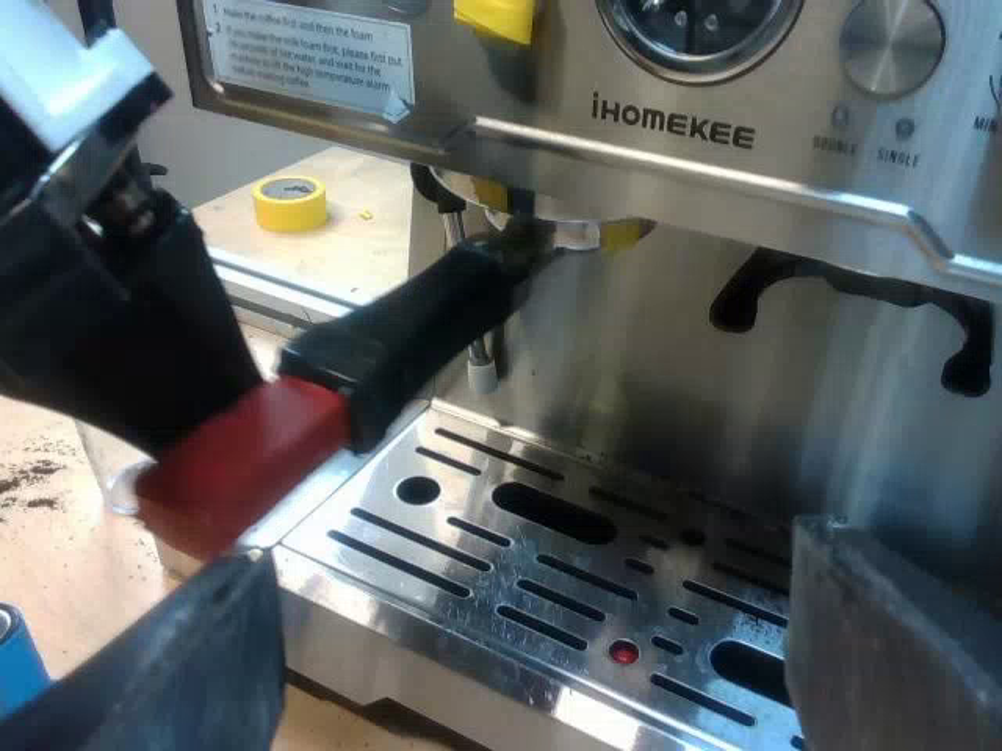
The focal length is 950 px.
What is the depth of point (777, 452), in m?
0.383
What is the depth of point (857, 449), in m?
0.365
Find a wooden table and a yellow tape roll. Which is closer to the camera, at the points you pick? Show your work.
Wooden table: pixel (370, 174), depth ≈ 83.3 cm
Yellow tape roll: pixel (288, 201), depth ≈ 72.3 cm
Compare the depths: 72.3 < 83.3
Closer: yellow tape roll
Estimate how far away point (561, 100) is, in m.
0.235
